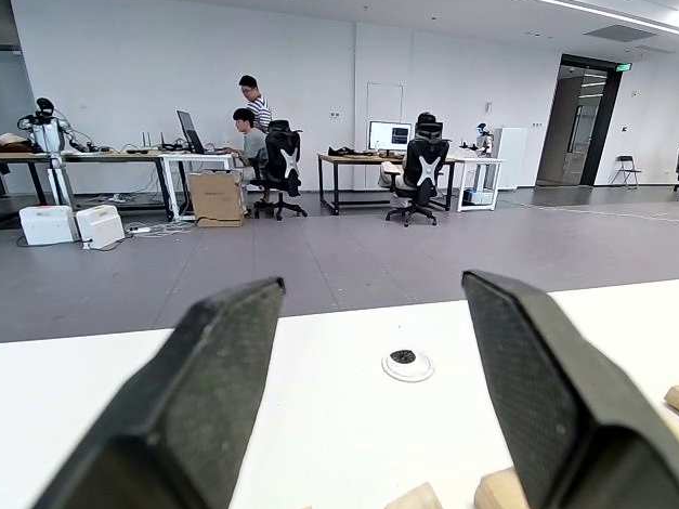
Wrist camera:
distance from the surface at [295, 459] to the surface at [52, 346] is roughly 35.2 cm
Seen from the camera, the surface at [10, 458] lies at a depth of 26.7 cm.
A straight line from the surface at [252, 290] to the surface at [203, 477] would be 4.0 cm long.
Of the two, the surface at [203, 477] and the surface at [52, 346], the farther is the surface at [52, 346].
